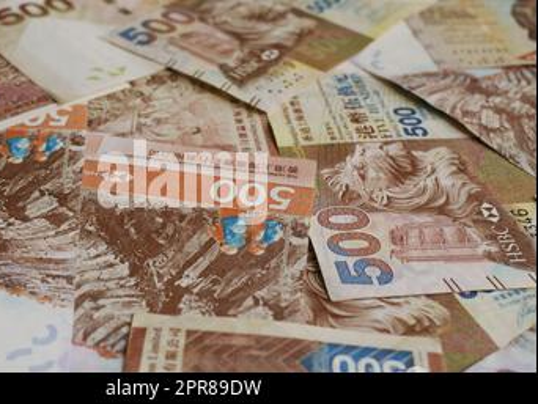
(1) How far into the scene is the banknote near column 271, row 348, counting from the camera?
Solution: 317 millimetres
